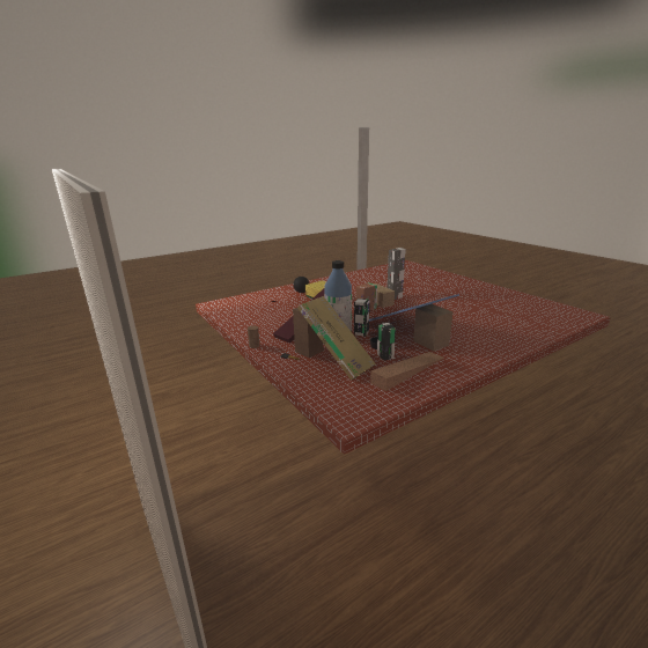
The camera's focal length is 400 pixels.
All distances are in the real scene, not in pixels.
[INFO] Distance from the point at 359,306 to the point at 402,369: 23.9 cm
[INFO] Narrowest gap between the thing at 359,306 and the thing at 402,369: 16.5 cm
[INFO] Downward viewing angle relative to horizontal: 23°
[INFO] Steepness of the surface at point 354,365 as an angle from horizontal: 39°
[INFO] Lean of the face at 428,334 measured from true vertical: 0°
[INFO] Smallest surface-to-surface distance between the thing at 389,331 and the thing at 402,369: 3.6 cm
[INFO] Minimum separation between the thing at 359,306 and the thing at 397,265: 25.9 cm
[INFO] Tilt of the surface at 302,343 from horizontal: 90°
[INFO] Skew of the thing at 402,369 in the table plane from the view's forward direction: 49°
